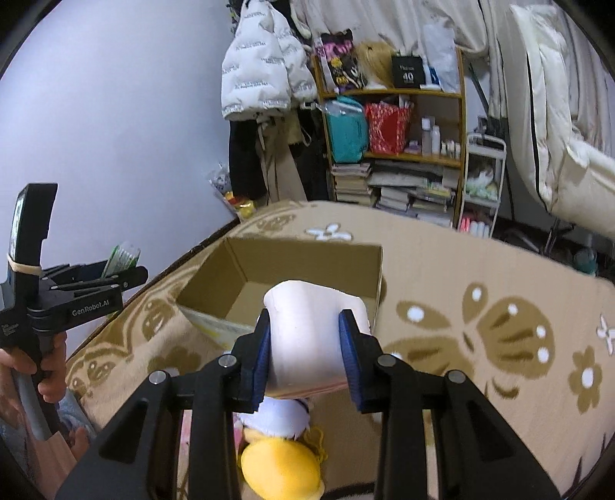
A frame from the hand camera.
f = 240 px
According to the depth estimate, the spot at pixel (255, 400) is 6.5 cm from the camera.
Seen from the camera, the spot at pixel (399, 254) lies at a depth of 44.5 cm.
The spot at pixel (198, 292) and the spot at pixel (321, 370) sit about 27.1 cm from each other.
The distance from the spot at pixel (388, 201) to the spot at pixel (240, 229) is 81.7 cm.
